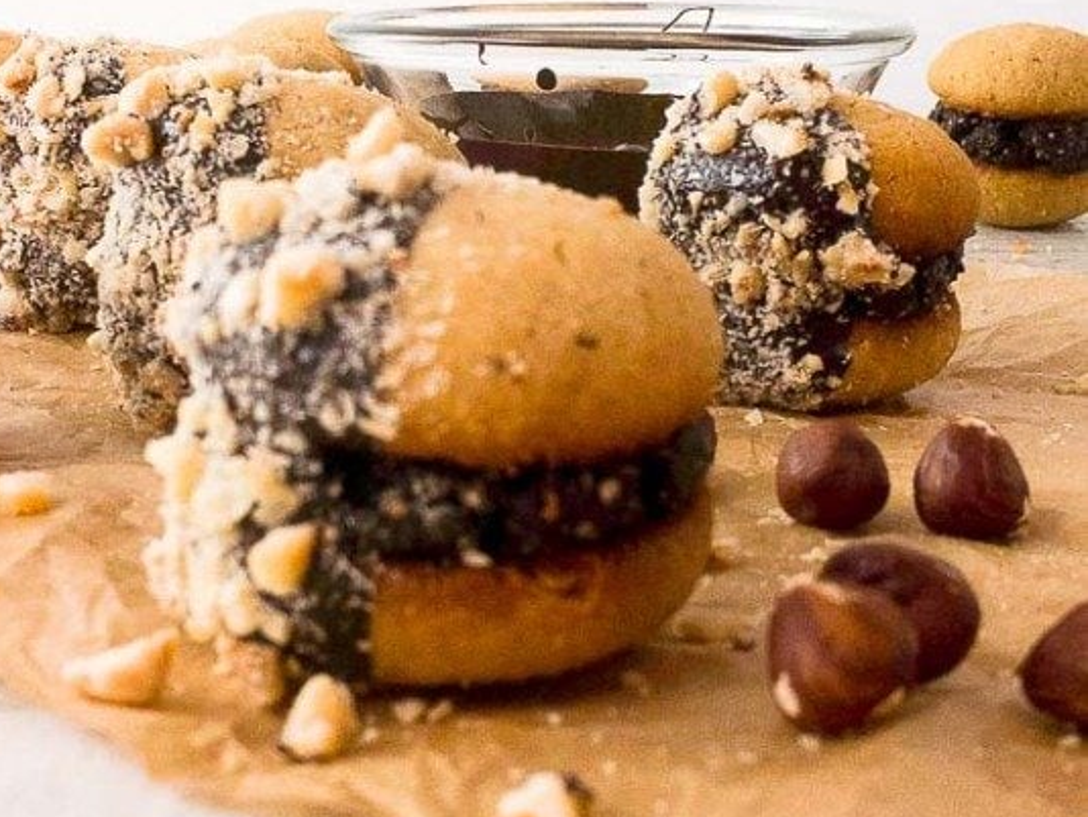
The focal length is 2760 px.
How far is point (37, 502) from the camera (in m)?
0.277
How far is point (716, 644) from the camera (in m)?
0.241
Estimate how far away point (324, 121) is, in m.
0.299
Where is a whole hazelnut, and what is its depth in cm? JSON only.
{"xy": [915, 597], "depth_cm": 23.0}
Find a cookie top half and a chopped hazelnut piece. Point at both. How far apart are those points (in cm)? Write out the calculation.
Cookie top half: pixel (445, 314), depth ≈ 22.6 cm
Chopped hazelnut piece: pixel (125, 671), depth ≈ 22.8 cm
Difference in the image plane ≈ 4.0 cm
Depth difference = 22.8 − 22.6 = 0.2 cm
Straight-line distance = √(difference in the image plane² + depth difference²) = √(4.0² + 0.2²) = 4.0 cm
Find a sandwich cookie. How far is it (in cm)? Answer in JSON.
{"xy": [432, 422], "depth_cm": 22.2}
